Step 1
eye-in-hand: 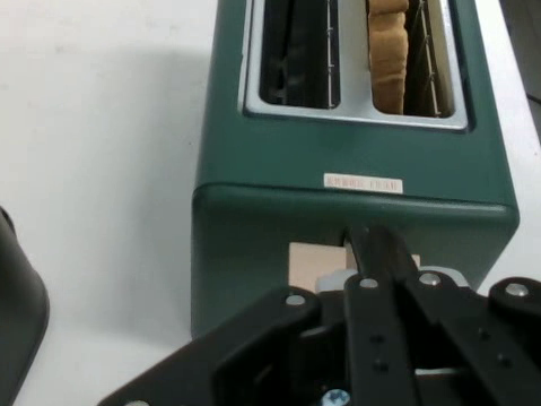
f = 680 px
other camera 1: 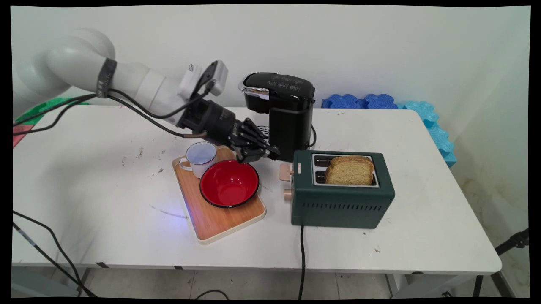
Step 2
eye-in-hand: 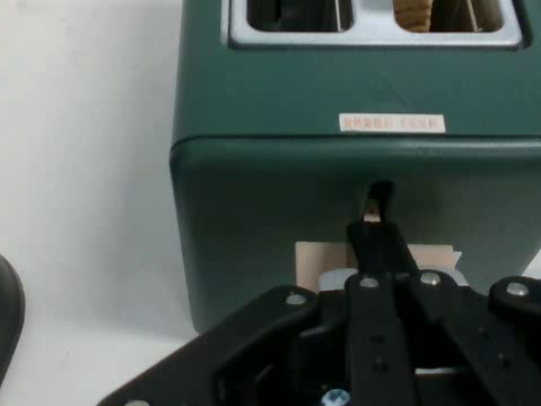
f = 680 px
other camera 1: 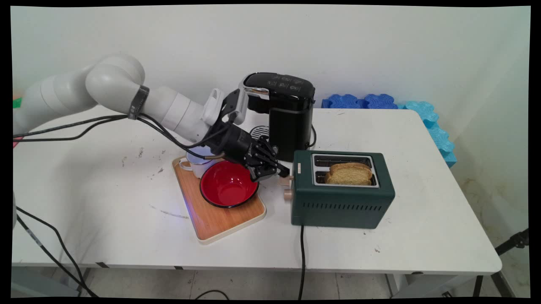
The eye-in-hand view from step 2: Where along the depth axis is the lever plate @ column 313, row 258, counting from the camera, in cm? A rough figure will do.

19

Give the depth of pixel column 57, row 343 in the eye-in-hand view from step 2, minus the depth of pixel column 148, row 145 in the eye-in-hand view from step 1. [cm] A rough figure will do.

-14

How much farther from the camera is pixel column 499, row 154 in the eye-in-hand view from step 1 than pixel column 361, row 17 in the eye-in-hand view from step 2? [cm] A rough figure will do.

5

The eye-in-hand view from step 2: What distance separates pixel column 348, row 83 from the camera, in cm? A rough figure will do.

18

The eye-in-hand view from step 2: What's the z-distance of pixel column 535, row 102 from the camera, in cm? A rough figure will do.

18

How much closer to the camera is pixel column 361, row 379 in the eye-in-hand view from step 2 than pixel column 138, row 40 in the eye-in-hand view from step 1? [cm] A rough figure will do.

38

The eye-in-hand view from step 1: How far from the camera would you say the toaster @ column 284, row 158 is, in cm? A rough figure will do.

24

